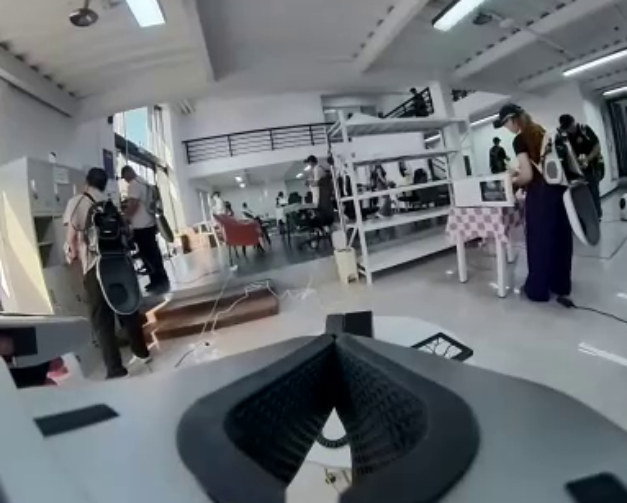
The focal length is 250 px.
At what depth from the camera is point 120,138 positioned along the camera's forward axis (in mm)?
3869

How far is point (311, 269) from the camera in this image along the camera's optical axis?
3.120 m

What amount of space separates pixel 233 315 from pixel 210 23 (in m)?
2.773

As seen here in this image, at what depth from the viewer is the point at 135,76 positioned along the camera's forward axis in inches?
82.79

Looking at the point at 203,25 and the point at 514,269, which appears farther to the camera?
the point at 514,269

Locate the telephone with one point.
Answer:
[347, 323]

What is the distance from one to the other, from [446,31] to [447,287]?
3.019m

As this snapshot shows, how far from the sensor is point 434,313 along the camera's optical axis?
72.04 inches

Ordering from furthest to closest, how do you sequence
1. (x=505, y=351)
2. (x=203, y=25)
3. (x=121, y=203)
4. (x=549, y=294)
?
(x=121, y=203), (x=203, y=25), (x=549, y=294), (x=505, y=351)

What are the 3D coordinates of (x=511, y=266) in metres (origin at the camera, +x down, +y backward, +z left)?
(0.212, -2.163, -2.088)

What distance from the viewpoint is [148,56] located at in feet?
6.071

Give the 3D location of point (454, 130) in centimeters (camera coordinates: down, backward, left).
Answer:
(-182.9, -312.4, -215.0)

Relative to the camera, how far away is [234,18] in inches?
64.76

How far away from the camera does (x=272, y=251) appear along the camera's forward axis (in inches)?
167.17

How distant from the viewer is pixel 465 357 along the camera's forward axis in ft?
1.500

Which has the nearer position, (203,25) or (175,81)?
(203,25)

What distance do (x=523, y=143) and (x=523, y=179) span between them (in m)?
0.245

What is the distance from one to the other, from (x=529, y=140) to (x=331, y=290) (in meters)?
2.329
